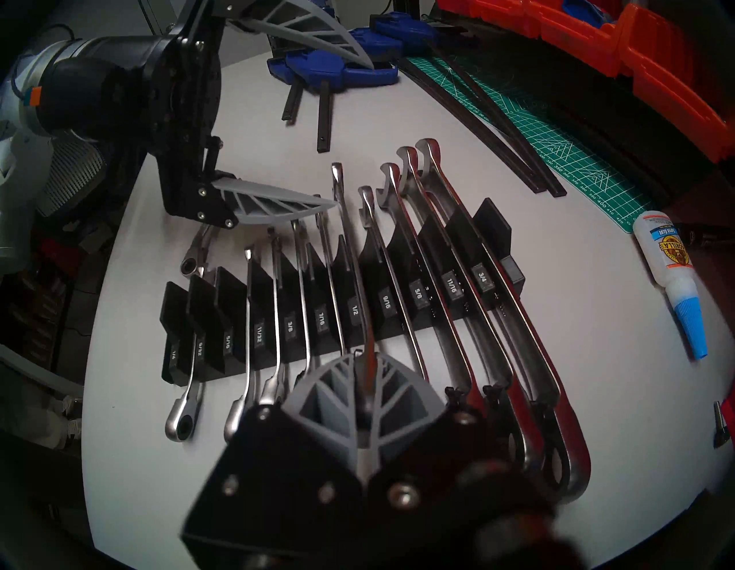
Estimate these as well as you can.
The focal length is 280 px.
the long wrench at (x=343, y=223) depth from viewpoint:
20.0 cm
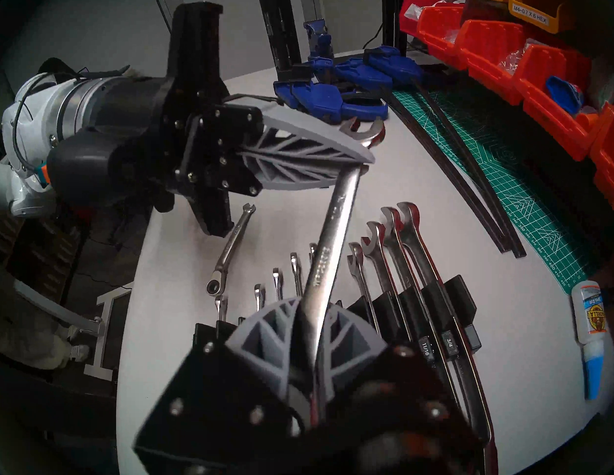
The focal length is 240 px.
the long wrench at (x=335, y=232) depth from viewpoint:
11.7 cm
